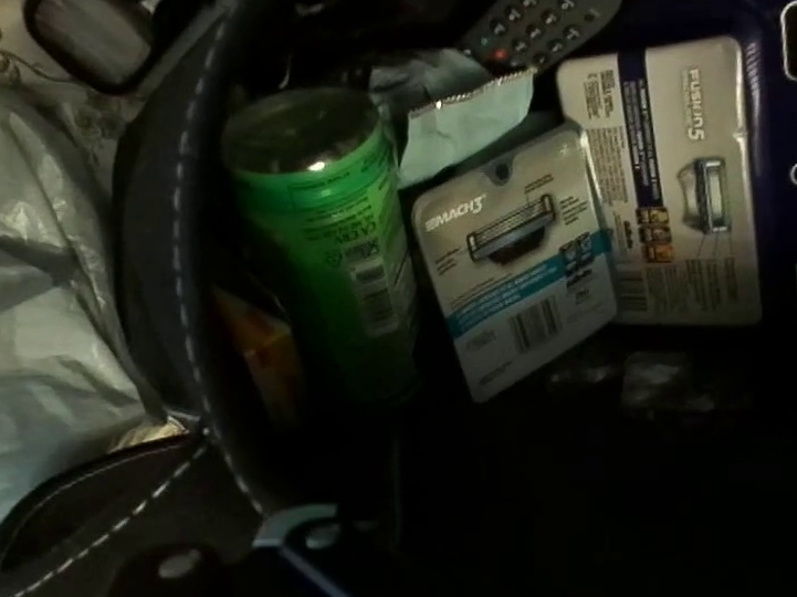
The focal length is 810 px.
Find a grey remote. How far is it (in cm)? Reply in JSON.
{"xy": [546, 10], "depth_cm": 35.5}
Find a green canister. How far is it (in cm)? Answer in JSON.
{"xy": [331, 260], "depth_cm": 33.8}
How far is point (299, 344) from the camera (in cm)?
37.9
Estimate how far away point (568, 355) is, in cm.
44.7
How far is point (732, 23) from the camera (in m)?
0.348
